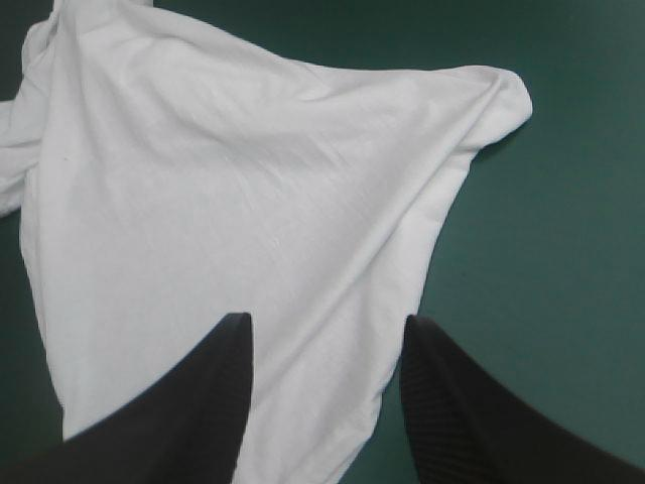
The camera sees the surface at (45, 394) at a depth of 38.0 cm.
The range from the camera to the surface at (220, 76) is 46.8 cm.
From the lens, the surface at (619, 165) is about 37.1 cm away.
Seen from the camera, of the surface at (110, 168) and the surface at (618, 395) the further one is the surface at (110, 168).
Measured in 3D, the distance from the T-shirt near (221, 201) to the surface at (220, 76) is 13.1 cm.
